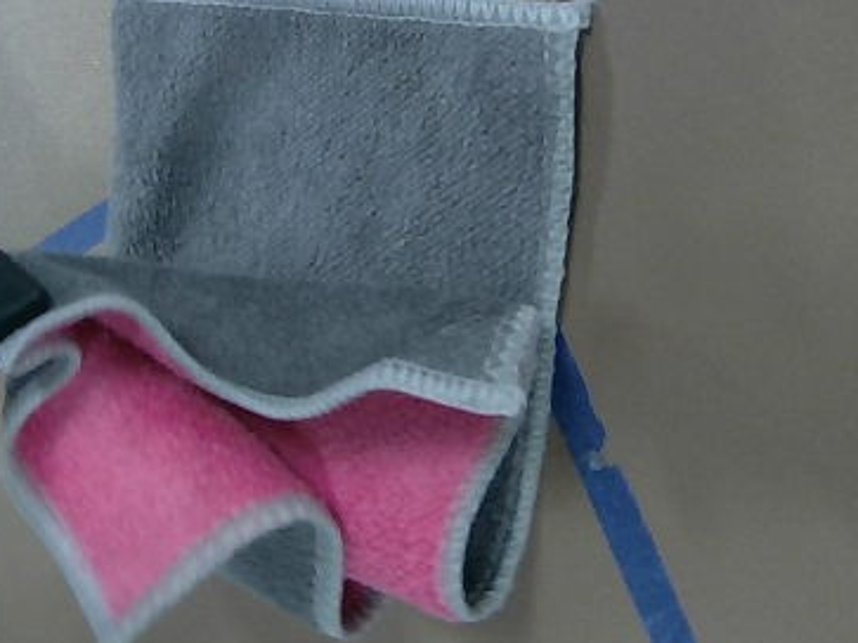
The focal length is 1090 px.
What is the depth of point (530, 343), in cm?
22.2
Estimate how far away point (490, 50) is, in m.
0.230
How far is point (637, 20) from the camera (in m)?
0.217
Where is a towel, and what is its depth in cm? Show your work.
Pixel: (287, 388)
Endpoints: (53, 305), (551, 359)
Size in pixels = √((551 - 53)² + (359 - 305)²) = 501 px
True size ≈ 10.3 cm
Depth = focal length × true size / size in pixels = 1090 × 10.3 / 501 = 22.4 cm
